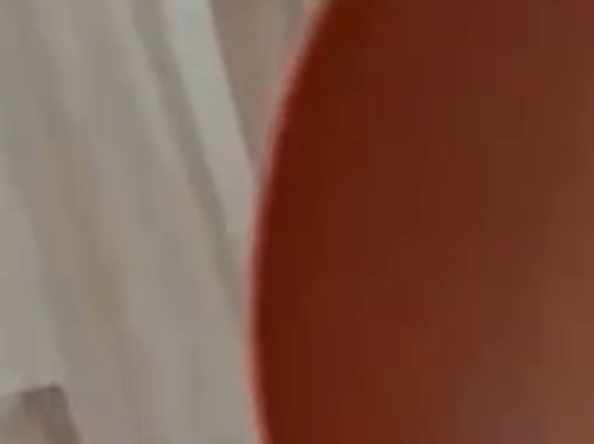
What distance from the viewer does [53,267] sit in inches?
6.49

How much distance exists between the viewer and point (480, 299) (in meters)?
0.147

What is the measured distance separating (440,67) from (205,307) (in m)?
0.058

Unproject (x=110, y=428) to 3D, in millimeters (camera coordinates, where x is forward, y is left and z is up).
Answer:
(169, 35, -39)

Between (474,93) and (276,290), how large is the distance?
0.041m

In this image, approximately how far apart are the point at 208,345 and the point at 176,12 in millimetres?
57

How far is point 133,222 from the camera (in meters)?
0.162

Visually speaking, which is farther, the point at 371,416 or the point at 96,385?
the point at 96,385

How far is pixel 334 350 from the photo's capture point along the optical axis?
5.49 inches

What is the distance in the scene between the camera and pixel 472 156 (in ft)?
0.469

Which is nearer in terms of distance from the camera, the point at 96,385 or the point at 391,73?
the point at 391,73

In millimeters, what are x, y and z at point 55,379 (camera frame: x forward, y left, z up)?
(168, 45, -29)

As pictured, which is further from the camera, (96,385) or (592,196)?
(96,385)

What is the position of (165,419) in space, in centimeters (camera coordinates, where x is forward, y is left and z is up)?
(16.7, 2.5, -3.6)

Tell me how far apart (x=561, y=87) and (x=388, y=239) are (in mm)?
33

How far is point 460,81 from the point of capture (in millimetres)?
139

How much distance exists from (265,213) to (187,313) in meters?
0.043

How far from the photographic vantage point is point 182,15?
15.6 centimetres

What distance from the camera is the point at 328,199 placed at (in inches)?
5.30

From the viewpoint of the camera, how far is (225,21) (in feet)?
0.511

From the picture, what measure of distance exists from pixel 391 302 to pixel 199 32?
0.178 ft
